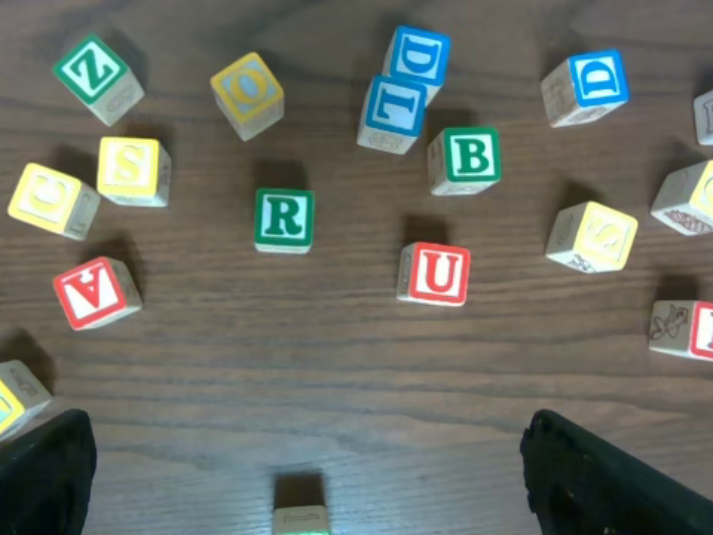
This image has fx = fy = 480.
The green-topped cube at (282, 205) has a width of 3 cm.
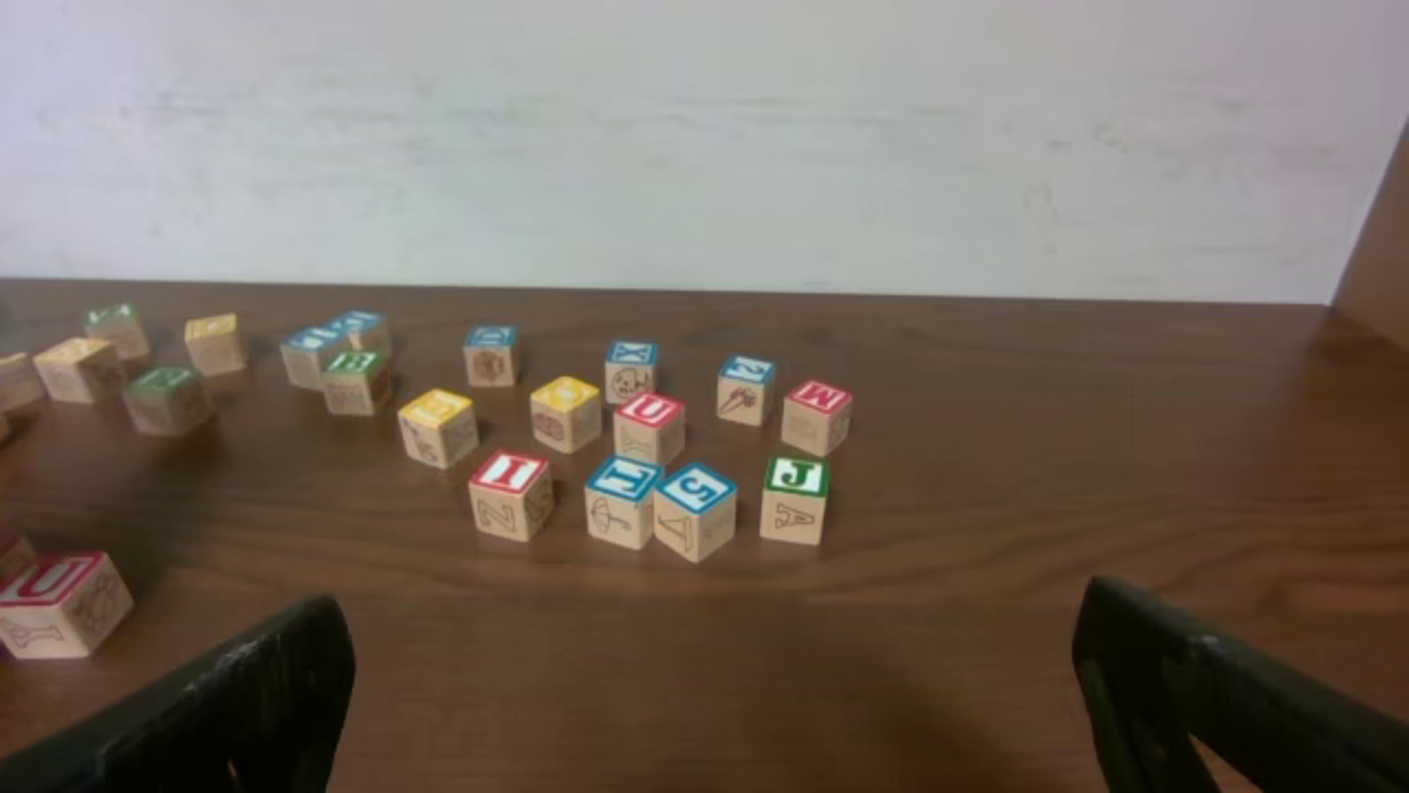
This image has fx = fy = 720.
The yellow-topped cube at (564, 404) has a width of 4 cm.
